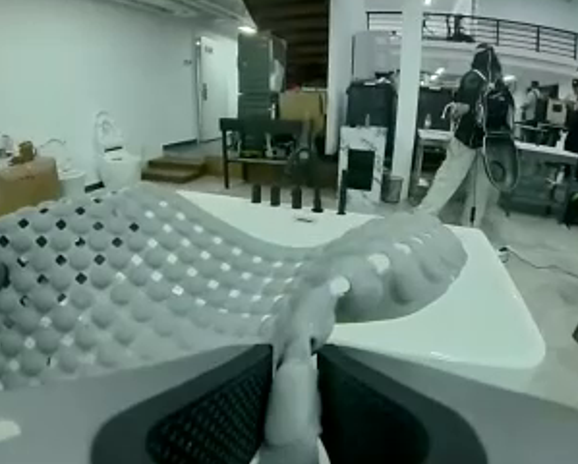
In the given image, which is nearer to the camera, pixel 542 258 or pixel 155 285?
pixel 155 285

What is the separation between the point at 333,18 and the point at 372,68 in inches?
47.51

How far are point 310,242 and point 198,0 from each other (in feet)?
14.202

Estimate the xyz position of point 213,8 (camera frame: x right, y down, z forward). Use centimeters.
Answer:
(-120.5, -343.2, 372.0)

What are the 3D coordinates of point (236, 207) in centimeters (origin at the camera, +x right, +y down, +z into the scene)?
(-23.0, -10.5, 127.1)

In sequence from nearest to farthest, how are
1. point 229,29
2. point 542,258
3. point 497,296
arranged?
point 497,296 < point 542,258 < point 229,29

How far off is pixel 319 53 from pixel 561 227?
13.327 feet

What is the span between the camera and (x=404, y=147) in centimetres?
295.8

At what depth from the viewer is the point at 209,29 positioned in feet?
15.183

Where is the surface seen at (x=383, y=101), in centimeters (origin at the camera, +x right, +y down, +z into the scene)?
(108.4, -148.2, 303.7)

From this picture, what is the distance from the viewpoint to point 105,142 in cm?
330.5

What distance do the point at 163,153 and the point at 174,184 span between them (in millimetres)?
1091

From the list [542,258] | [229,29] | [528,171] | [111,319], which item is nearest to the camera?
[111,319]

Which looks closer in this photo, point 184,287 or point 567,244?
point 184,287

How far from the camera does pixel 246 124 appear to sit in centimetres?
297.2

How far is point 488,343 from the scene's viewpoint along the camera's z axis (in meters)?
0.538

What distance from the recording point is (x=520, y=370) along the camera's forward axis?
469mm

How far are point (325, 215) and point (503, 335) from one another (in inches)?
31.63

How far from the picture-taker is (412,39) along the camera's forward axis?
2497 millimetres

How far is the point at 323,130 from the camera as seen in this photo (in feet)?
11.377

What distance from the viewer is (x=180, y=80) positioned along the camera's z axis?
14.387 ft

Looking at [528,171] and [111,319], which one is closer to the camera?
[111,319]

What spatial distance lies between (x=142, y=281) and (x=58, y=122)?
3.681 metres
